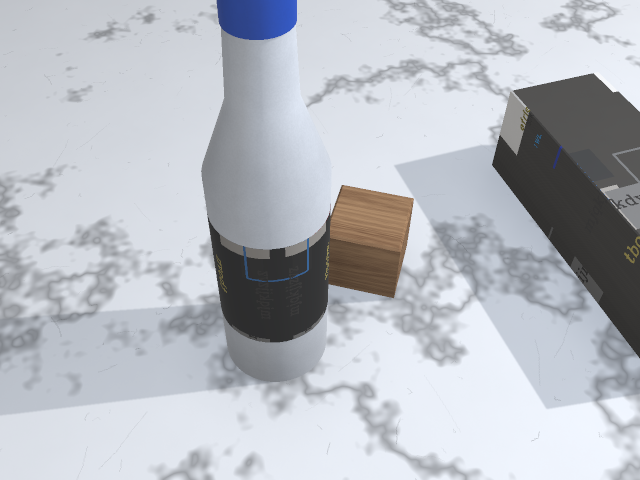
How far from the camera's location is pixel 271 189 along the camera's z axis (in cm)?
30.3

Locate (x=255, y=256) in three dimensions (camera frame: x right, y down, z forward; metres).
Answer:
(-0.030, 0.008, 0.329)

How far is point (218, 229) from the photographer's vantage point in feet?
1.081

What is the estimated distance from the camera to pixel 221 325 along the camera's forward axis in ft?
1.431

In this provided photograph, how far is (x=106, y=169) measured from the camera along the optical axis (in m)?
0.530

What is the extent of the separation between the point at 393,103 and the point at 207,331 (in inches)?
10.35

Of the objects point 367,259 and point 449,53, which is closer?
point 367,259

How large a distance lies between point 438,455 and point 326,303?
0.101m

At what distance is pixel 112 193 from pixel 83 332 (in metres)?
0.121

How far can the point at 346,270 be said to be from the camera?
442mm

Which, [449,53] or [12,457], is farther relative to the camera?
[449,53]

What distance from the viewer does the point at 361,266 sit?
1.430ft

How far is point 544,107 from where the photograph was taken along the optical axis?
47.4 centimetres

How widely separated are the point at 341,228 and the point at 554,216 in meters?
0.150

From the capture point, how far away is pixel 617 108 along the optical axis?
474 millimetres

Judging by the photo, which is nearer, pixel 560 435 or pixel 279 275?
pixel 279 275

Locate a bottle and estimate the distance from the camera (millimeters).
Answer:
(268,197), 304 millimeters

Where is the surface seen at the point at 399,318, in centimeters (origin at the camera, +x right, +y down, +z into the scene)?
(4.9, 4.9, 44.1)
